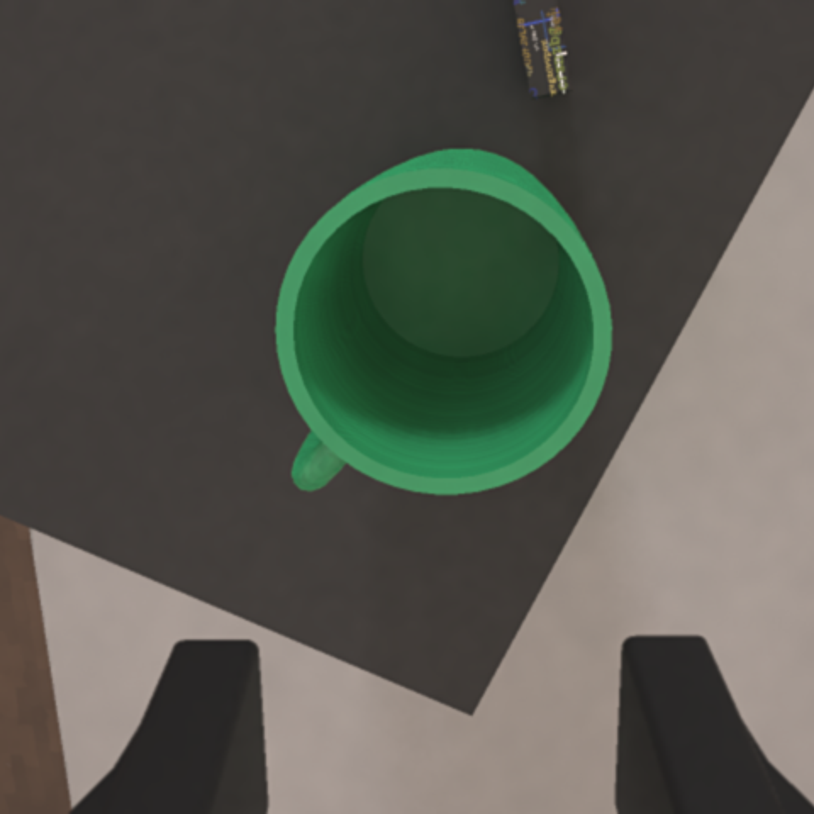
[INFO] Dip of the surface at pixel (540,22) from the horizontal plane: 0 degrees
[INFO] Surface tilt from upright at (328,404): 2 degrees
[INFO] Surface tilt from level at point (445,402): 86 degrees
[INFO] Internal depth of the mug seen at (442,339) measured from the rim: 100 millimeters
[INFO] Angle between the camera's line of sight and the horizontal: 71 degrees
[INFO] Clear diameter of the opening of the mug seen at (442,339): 80 millimeters
